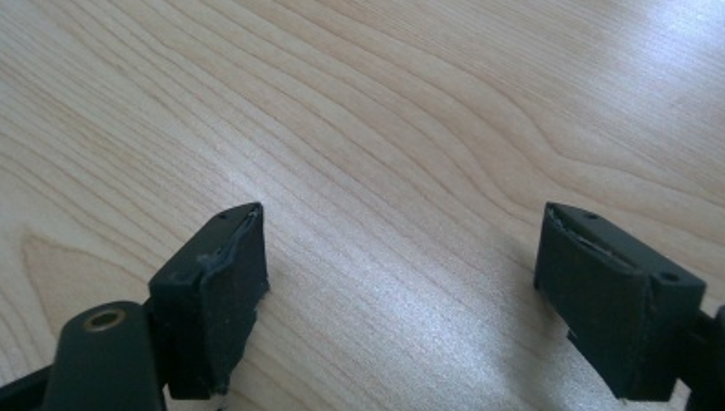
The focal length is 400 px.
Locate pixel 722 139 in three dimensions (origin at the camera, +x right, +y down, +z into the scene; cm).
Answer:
(11.8, -2.2, 12.8)

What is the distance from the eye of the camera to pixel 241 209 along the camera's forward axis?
0.287 feet

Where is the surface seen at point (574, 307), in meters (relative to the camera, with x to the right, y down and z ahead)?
(0.042, 0.020, 0.077)

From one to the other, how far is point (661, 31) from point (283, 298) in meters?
0.174

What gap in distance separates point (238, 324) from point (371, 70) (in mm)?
103

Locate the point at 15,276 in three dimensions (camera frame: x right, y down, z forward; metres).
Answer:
(-0.092, 0.019, 0.106)

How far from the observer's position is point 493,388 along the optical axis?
0.093 metres

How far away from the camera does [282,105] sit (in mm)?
137

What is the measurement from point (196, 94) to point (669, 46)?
177 mm

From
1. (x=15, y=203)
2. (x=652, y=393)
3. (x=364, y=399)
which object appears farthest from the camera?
(x=15, y=203)

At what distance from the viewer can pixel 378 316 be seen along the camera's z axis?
0.334 ft

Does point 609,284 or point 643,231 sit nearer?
point 609,284

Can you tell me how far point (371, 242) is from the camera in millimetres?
112

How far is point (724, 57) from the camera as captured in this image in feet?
0.478

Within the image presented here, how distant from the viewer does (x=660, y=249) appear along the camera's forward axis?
10.9 centimetres

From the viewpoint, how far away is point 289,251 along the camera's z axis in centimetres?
11.1

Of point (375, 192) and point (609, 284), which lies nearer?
point (609, 284)

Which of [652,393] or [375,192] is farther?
[375,192]

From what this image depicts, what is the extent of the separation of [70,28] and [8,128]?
0.052m

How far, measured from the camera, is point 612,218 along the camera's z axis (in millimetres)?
114

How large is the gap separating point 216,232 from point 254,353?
37mm

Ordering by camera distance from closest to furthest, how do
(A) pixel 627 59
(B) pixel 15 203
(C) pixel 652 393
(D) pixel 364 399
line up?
1. (C) pixel 652 393
2. (D) pixel 364 399
3. (B) pixel 15 203
4. (A) pixel 627 59

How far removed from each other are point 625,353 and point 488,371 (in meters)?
0.037
